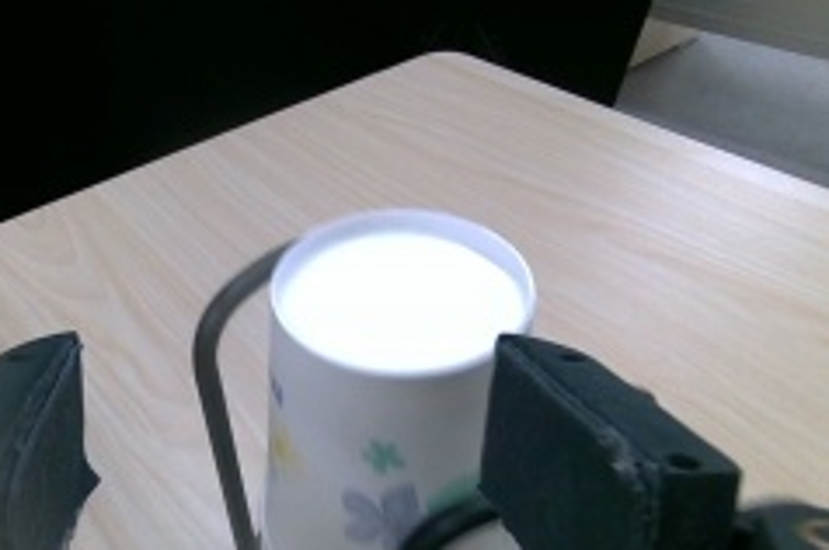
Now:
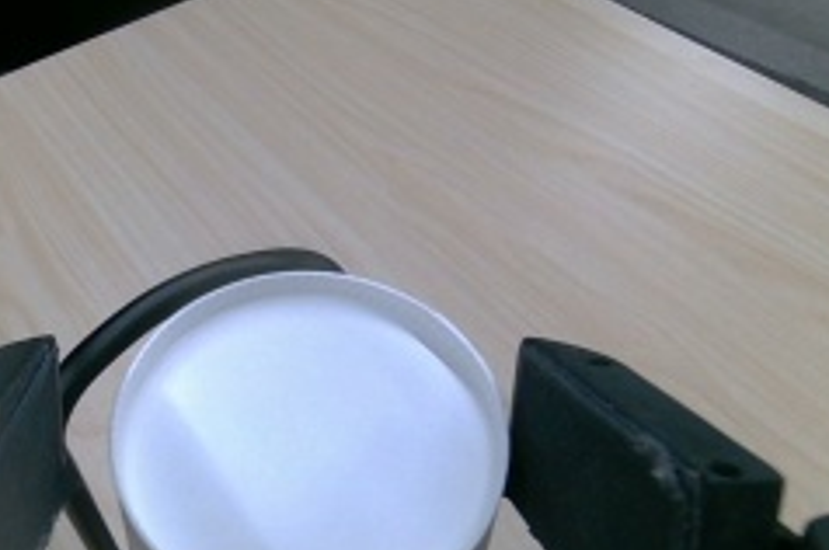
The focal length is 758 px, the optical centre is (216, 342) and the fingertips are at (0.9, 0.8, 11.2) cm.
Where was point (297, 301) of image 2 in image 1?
[357, 235]
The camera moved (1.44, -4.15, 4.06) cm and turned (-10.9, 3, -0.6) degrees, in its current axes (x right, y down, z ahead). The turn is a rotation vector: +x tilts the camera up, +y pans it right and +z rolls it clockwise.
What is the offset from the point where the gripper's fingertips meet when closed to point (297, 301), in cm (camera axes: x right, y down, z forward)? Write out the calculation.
Same point in image 1: (357, 235)
Lens distortion: small
Corrected for the turn = (357, 235) rotated by (10.9, -3, 0.6) degrees = (324, 85)
Shift in y = 85 - 301 = -216 px
Pixels from centre = 85 - 342 = -257 px
Depth = (focal length × move down - pixels from centre × move ahead) / shift = (758 × (-4.15) - (-257) × 4.06) / (-216) = (-3145.7 - (-1043.42)) / (-216) = -2102.28 / (-216) = 9.7 cm
Right of the camera = (x - centre x) × depth / focal length = (297 - 216) × 9.7 / 758 = 1.0 cm
Down from the camera = (y - centre y) × depth / focal length = (301 - 342) × 9.7 / 758 = -0.5 cm
From the fingertips = (right, down, depth) - fingertips = (1.0, -0.5, 9.7) - (0.9, 0.8, 11.2) = (0.1, -1.3, -1.5) cm
Between the fingers? maybe
